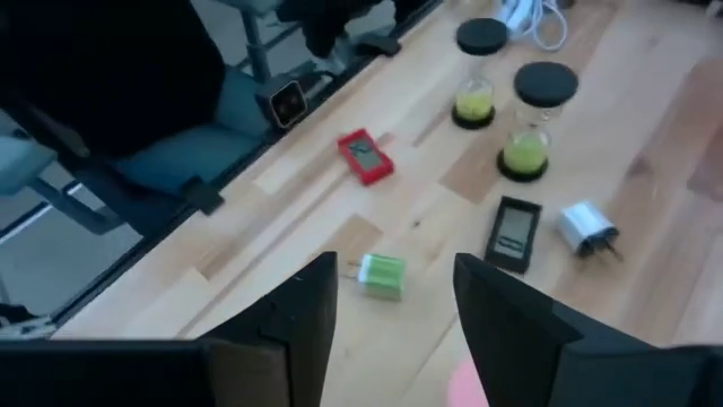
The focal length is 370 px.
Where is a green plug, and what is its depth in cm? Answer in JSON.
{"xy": [382, 275], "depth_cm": 28.5}
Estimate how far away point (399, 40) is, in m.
0.504
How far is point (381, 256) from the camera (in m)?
0.297
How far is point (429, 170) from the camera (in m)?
0.372
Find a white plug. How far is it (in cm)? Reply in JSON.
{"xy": [588, 226], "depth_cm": 28.1}
